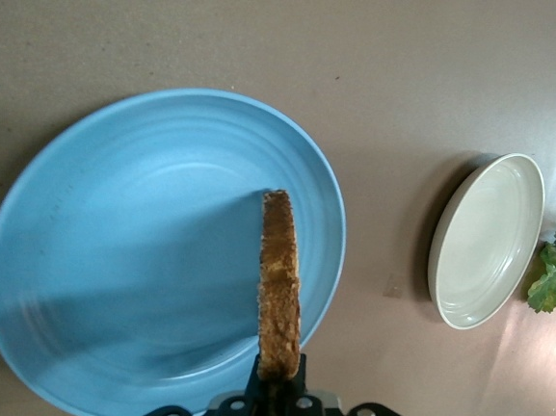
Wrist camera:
Of the two, the blue plate seen at [126, 230] and the tan bread slice, the one nearest the camera is the tan bread slice.
To fit around the tan bread slice, the fingers should spread 1.5 centimeters.
The straight-line distance between the tan bread slice seen at [278, 286] and the blue plate seen at [126, 230] is 10.8 centimeters.
From where the picture was taken, the cream plate seen at [487, 233] is about 42.8 centimeters away.
